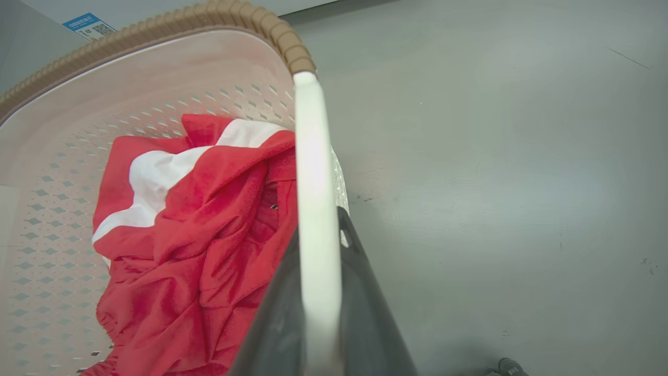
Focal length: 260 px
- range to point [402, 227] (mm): 330
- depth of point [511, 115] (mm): 312
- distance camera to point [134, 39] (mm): 155
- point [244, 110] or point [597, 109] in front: point [244, 110]
